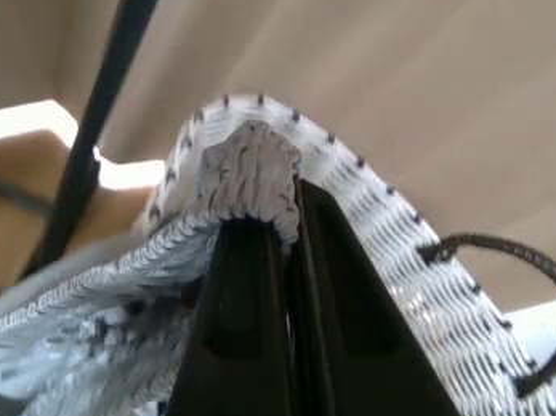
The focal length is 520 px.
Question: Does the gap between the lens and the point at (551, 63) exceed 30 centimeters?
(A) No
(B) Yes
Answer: (B) Yes

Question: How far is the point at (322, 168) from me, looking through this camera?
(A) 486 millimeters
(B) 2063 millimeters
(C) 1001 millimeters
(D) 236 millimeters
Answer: (A) 486 millimeters

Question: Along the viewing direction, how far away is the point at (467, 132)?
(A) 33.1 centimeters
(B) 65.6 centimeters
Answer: (B) 65.6 centimeters

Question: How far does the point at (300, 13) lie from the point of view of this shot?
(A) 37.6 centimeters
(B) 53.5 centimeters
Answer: (B) 53.5 centimeters

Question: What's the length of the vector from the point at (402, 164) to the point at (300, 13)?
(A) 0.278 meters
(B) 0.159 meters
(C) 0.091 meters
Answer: (A) 0.278 meters

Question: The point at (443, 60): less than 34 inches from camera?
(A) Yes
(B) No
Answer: (A) Yes

